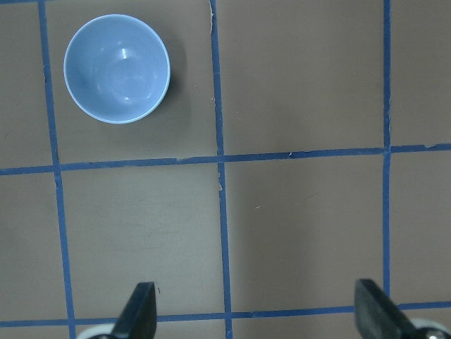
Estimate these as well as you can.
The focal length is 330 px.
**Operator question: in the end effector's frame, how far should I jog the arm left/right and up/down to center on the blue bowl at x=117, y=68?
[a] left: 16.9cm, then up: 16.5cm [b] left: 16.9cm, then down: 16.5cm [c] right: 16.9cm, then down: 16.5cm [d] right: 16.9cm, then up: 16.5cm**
a

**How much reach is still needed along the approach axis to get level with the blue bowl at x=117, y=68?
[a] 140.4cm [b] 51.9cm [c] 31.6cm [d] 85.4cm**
c

